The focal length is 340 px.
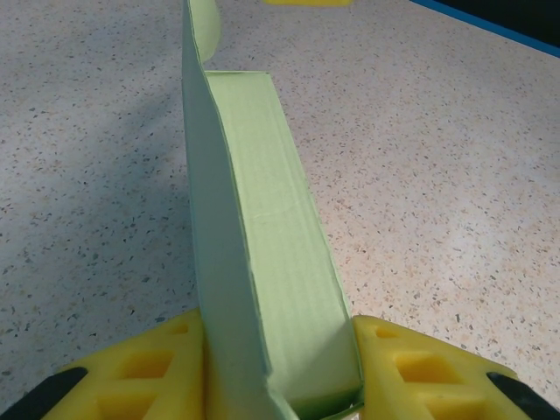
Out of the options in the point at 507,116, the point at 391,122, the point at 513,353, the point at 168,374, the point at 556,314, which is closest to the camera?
the point at 168,374

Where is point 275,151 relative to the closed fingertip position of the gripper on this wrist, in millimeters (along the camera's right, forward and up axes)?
(-3, 36, 56)

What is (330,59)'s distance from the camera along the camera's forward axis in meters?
0.383

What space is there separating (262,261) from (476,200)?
255 mm

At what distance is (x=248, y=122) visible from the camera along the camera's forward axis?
0.139 meters

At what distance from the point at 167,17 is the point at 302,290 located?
400 mm

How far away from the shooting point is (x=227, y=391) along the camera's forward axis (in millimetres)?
73

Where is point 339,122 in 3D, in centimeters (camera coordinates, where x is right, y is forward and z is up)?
(5.6, 31.9, 8.2)

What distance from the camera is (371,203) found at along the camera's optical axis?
266 millimetres

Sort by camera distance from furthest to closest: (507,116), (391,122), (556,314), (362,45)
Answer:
(362,45), (507,116), (391,122), (556,314)

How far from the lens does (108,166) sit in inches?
9.74

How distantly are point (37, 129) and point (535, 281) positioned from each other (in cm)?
38.8

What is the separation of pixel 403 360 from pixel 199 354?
0.138 ft

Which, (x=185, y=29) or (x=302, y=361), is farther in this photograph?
(x=185, y=29)

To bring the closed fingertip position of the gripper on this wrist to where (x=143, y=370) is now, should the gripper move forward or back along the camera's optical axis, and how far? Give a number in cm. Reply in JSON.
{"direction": "back", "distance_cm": 2.1}

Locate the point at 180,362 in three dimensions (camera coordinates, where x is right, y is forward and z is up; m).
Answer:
(-0.019, 0.066, -0.030)

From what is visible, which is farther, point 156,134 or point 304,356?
point 156,134

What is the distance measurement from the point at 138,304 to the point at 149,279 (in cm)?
1.6

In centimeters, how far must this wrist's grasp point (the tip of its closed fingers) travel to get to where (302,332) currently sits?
1.1

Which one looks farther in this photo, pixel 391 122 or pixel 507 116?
pixel 507 116

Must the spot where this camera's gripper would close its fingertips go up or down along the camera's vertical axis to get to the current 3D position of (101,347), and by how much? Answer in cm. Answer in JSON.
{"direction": "down", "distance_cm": 3.8}

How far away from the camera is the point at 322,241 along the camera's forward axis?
0.104 m

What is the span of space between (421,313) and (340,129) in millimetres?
174

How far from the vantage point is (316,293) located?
91mm

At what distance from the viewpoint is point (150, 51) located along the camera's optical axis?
1.115ft

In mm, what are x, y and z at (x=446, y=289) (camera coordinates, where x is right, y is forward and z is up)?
(113, 230, -54)

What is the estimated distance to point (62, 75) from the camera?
298 mm
